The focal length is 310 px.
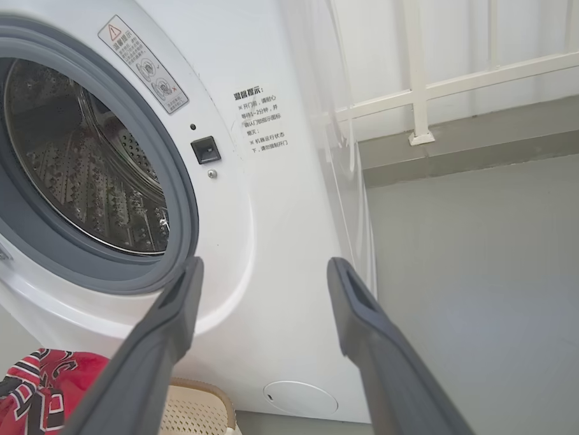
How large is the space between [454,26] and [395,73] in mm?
153

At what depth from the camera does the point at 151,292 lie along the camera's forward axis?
36.9 cm

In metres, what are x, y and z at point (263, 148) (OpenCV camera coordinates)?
(-0.018, -0.048, 0.217)

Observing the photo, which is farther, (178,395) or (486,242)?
(486,242)

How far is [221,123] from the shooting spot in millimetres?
227

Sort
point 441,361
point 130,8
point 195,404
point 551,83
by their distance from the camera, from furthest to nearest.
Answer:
point 551,83, point 441,361, point 195,404, point 130,8

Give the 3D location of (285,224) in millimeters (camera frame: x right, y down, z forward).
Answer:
(-4, 6, 251)

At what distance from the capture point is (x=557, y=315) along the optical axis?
0.50 m

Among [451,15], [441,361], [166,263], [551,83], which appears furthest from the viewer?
[551,83]

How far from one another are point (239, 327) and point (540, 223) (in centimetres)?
62.0

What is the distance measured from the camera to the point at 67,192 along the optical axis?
50.3 centimetres

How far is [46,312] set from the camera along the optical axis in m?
0.41

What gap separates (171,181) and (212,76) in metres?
0.11

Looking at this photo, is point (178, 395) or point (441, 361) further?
point (441, 361)

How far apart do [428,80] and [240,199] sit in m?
0.76

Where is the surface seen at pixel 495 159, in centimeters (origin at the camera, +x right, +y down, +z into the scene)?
(49.7, -14.0, 80.3)

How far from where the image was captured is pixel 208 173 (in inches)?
9.99

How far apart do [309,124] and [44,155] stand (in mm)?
476

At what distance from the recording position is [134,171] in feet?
1.94

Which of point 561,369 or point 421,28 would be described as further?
point 421,28

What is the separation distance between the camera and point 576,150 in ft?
2.51

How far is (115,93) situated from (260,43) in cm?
12.9

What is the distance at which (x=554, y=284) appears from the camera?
535 mm
